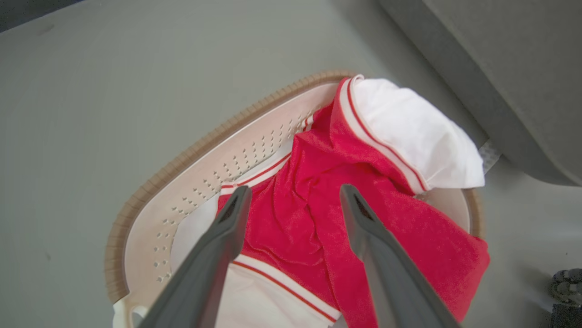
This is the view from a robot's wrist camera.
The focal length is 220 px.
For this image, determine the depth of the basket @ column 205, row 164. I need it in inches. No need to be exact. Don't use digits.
eight inches
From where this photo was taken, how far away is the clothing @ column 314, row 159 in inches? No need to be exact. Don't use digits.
ten inches
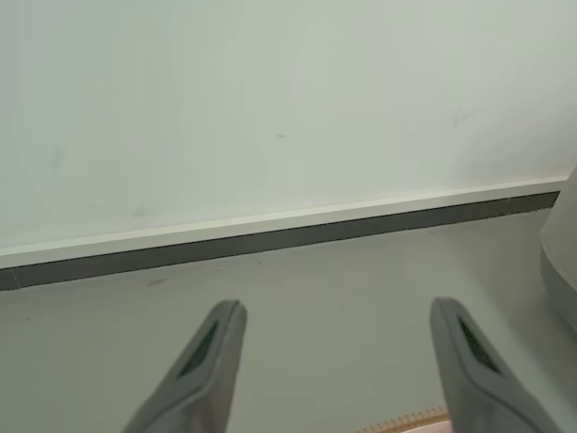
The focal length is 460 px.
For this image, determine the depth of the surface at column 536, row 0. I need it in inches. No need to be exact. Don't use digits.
twenty-four inches
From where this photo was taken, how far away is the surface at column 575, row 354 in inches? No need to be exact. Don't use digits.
twenty-three inches
